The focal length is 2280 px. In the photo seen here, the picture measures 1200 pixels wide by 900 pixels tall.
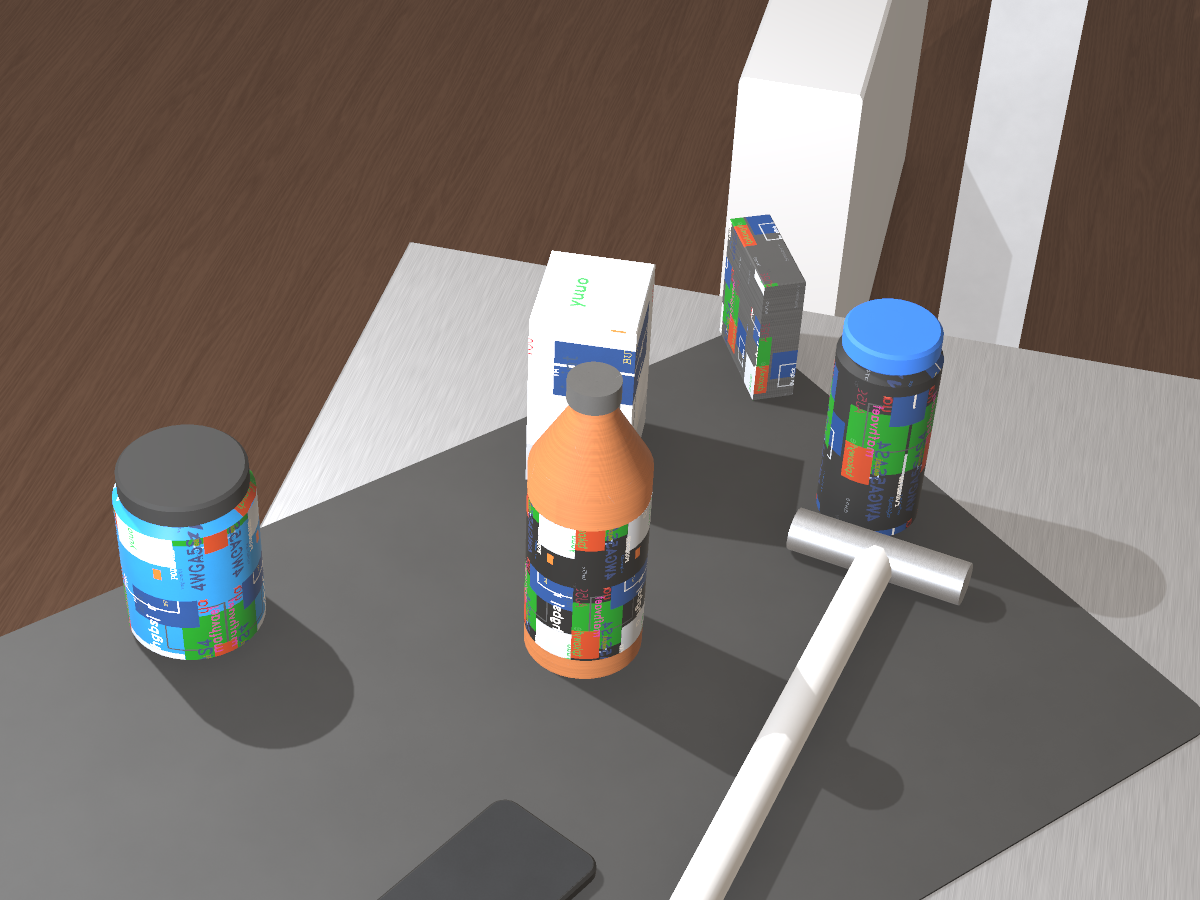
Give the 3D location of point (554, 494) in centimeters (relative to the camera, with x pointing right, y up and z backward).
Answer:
(-2.5, -2.4, -123.3)

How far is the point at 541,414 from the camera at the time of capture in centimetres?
140.9

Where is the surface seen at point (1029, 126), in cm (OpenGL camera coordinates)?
(45.8, 34.5, -243.6)

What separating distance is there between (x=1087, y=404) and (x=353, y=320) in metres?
1.61

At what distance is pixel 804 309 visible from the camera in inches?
95.55

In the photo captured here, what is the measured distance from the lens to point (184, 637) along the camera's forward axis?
1.30 meters

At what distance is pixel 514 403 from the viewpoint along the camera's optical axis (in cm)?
150.6

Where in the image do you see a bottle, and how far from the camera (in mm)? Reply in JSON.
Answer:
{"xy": [587, 532], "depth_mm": 1242}

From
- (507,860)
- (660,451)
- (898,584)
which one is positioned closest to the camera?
(507,860)

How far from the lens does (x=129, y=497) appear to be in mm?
1245

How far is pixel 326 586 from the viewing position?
1.37 metres

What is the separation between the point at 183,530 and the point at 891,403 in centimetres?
41.5

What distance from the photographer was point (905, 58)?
286.0 centimetres

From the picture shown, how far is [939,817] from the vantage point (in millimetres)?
1249

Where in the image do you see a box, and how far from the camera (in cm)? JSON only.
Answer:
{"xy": [762, 306], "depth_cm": 146.3}

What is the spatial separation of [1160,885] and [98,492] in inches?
69.32

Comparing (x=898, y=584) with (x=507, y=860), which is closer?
(x=507, y=860)

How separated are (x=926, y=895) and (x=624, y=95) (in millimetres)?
2365

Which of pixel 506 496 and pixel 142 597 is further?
pixel 506 496
